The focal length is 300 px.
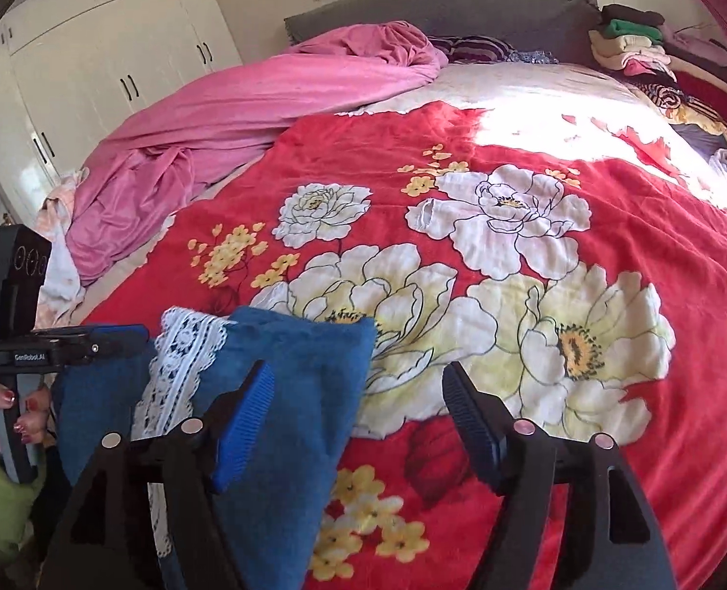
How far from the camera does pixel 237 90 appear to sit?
20.66 inches

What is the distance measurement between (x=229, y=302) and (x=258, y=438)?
15.0 centimetres

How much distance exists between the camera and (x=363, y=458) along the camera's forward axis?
0.446 ft

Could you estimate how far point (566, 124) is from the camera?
1.115 ft

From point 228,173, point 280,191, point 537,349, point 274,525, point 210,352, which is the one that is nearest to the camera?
point 274,525

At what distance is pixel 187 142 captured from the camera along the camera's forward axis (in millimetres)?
533

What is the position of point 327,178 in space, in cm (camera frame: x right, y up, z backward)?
(-4.8, 15.4, -37.6)

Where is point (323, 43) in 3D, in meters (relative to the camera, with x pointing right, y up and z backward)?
(-0.138, 0.898, -0.785)

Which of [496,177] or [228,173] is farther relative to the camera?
[228,173]

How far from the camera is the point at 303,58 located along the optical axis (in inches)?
22.31

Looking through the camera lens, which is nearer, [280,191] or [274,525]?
[274,525]

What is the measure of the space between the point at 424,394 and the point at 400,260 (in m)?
0.109

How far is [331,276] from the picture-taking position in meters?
0.237

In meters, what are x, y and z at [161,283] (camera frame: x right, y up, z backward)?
(-0.261, 0.014, -0.325)

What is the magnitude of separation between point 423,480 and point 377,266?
0.156m

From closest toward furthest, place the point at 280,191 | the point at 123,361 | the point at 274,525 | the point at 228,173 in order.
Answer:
the point at 274,525 < the point at 123,361 < the point at 280,191 < the point at 228,173

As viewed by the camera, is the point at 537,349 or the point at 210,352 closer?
the point at 537,349

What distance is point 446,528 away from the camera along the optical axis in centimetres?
10.4

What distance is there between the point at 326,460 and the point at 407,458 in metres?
0.039

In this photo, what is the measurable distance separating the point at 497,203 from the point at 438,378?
174mm

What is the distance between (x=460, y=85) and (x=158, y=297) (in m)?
0.931

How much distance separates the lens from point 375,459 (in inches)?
5.31

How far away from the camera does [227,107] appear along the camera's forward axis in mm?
536
